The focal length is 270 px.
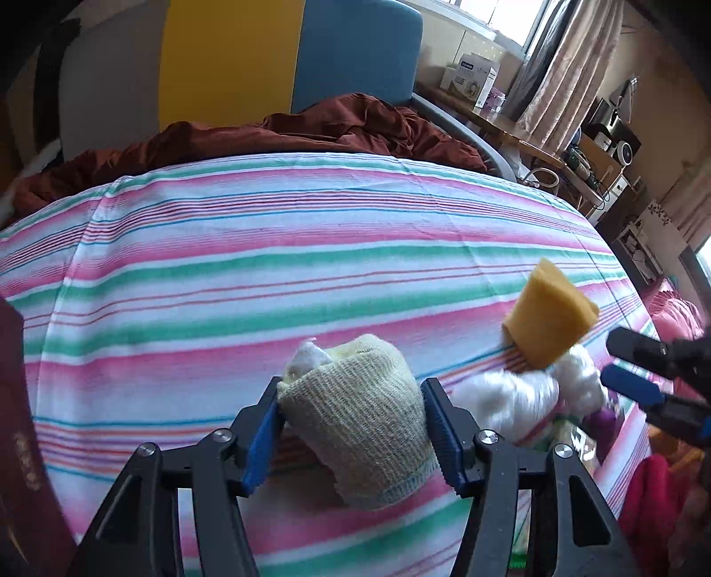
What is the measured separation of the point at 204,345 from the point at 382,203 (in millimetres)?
195

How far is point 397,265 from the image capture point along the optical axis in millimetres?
201

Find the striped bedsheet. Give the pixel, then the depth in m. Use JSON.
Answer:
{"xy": [267, 249], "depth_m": 0.181}

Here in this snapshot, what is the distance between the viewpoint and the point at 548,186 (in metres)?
0.807

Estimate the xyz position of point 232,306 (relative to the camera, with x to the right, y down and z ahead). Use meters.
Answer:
(-0.072, -0.003, 0.152)

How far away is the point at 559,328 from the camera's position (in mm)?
146

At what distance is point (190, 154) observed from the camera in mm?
223

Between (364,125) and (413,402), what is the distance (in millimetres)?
461

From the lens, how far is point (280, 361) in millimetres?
142

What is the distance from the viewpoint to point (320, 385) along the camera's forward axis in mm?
91

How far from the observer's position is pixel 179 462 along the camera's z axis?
0.062 m

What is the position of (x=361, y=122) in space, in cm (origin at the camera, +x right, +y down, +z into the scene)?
(1.4, -32.5, 38.7)

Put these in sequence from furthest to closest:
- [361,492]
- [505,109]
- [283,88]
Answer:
[505,109] > [283,88] > [361,492]

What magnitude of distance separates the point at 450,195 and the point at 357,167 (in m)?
0.113

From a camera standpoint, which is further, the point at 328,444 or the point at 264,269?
the point at 264,269

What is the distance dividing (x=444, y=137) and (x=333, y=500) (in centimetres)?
63.4

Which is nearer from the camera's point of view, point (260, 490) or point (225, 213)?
point (260, 490)

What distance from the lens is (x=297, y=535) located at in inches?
3.75
